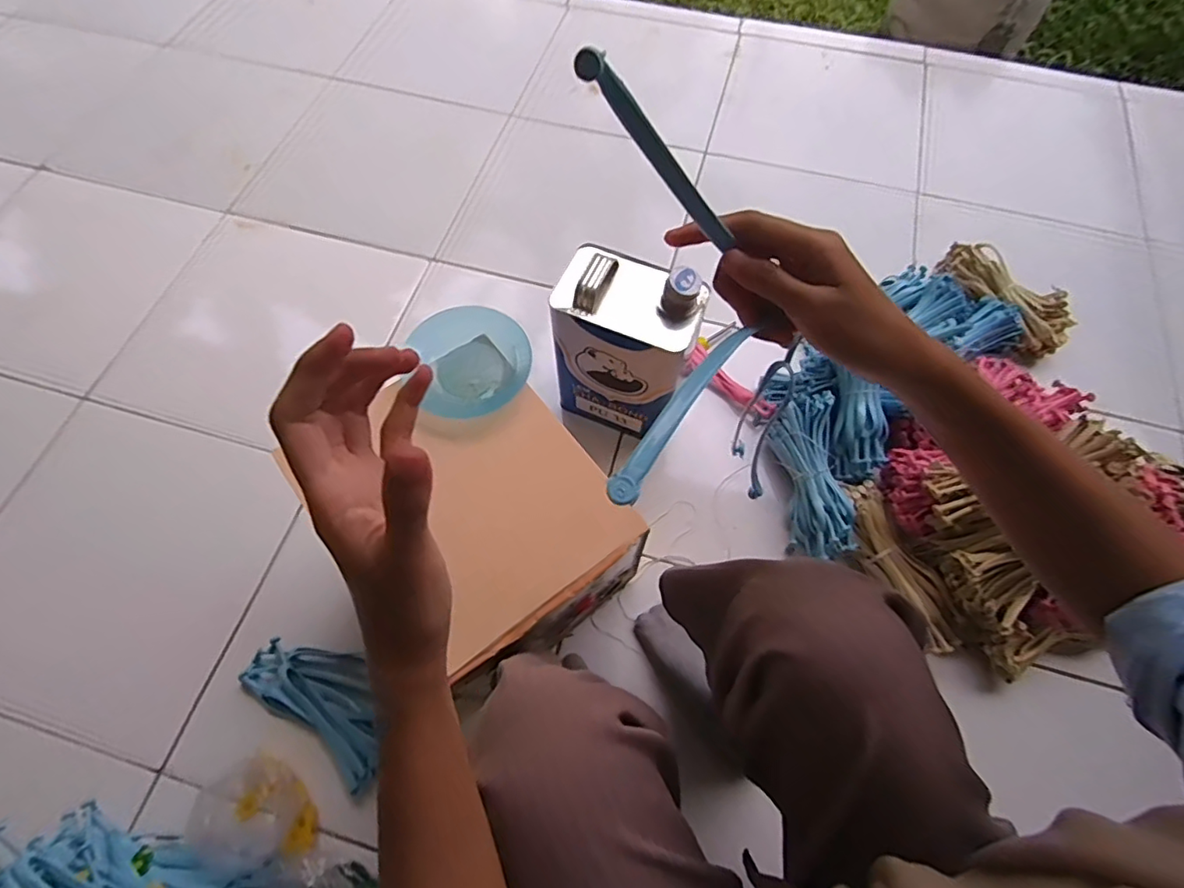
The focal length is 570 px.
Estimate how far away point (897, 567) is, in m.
0.699
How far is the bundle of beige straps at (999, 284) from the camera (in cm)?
89.9
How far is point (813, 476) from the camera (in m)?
0.728
